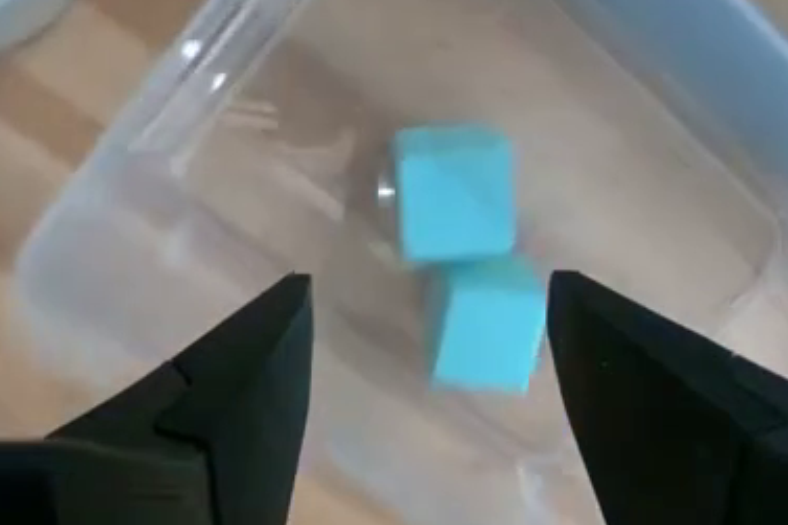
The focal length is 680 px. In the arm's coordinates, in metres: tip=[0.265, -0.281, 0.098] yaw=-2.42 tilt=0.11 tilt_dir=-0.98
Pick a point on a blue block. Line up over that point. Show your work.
Blue block: at (452, 160)
Spot straight below the gripper: (411, 189)
Offset right in the image ≈ 0.011 m
Offset up in the image ≈ 0.008 m
Image right, in the arm's axes = (cos(yaw), sin(yaw)) = (cos(-2.42), sin(-2.42)) = (-0.751, -0.661)
Image up, in the arm's axes = (-sin(yaw), cos(yaw)) = (0.661, -0.751)
Move = offset right * image right + offset up * image up = 0.011 * (-0.751, -0.661) + 0.008 * (0.661, -0.751) = (-0.003, -0.013) m
Goal = tip + move = (0.265, -0.281) + (-0.003, -0.013) = (0.262, -0.294) m
Distance to move = sqrt((-0.003)^2 + (-0.013)^2) = 0.013 m
Lined up already (within 0.02 m)? 0.013 < 0.02, so yes
